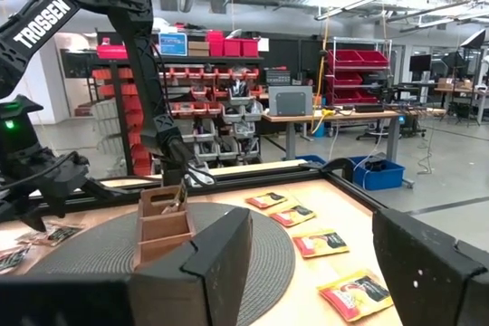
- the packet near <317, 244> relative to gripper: Right: 4.2 centimeters; down: 22.6 centimeters; forward: 29.4 centimeters.
